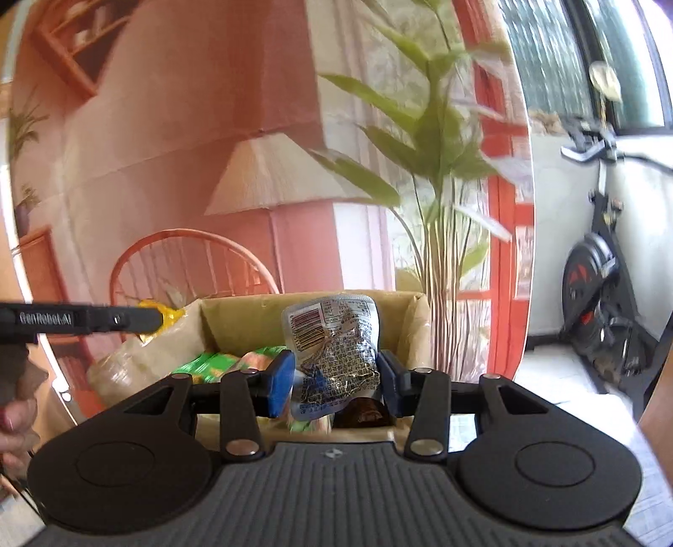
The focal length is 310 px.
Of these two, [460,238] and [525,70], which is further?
[525,70]

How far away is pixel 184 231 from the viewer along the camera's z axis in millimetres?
516

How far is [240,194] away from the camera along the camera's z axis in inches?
19.62

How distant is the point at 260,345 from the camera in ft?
1.249

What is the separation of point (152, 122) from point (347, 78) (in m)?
0.354

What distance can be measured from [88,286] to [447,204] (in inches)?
29.94

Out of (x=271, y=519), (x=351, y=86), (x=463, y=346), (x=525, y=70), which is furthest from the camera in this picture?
(x=525, y=70)

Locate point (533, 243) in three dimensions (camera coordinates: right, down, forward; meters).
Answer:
(0.387, -0.072, 0.521)

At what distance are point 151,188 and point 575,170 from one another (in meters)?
1.644

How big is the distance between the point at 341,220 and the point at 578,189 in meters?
1.349

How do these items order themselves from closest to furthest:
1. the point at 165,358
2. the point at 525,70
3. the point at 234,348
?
the point at 165,358 → the point at 234,348 → the point at 525,70

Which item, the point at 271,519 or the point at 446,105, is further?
the point at 446,105

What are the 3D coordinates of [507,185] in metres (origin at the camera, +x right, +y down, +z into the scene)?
(0.316, -0.173, 0.491)

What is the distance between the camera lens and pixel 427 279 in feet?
1.778

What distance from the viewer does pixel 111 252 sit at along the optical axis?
525mm

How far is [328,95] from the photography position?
0.447 meters

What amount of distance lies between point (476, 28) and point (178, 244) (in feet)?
2.273

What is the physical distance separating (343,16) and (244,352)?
565mm

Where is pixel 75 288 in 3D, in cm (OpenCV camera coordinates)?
(-60.0, 1.9, 54.6)

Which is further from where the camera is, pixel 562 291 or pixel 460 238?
pixel 562 291

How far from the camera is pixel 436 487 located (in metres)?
0.045

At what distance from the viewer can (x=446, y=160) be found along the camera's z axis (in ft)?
1.565

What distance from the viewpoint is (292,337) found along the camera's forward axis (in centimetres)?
14.3
